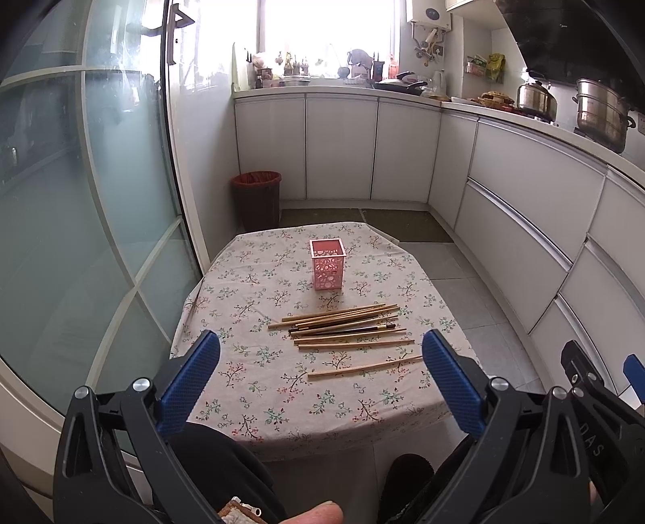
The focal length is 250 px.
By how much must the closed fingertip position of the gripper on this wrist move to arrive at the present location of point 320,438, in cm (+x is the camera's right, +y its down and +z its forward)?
(-0.4, 25.1, 20.6)

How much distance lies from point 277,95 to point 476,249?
1304mm

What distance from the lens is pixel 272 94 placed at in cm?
110.4

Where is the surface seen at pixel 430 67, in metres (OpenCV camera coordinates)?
(0.856, -1.556, 1.367)

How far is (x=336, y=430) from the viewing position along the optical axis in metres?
0.341

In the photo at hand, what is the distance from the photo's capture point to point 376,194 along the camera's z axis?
4.989 feet

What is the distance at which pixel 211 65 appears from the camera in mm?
733

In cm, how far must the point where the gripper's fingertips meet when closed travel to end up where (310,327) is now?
40.0

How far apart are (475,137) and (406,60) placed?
3.551ft

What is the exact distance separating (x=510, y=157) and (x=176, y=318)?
1234 mm

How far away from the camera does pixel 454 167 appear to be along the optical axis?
1156 mm

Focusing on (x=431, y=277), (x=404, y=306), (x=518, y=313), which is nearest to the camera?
(x=404, y=306)

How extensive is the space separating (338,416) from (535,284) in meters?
0.810

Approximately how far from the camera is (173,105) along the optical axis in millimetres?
403

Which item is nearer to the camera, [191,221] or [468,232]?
[191,221]

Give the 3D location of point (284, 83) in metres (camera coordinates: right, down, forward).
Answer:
(-0.270, -1.263, 1.389)

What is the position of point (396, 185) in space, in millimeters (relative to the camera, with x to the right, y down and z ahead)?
(471, -500, 1480)

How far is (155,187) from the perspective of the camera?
42.4 cm

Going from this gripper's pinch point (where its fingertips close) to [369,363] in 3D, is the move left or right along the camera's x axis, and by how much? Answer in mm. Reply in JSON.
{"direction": "right", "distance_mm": 90}

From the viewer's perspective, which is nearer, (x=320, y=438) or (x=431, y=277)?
(x=320, y=438)

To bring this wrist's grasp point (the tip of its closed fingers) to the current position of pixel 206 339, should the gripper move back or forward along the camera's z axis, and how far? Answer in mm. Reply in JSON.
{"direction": "back", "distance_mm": 31}

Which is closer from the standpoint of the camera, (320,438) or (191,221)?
(320,438)

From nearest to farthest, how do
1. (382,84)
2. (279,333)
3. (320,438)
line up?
(320,438) → (279,333) → (382,84)

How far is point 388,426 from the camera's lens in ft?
1.205

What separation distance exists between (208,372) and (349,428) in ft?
1.135

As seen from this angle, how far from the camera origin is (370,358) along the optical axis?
457mm

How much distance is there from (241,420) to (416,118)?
156.9cm
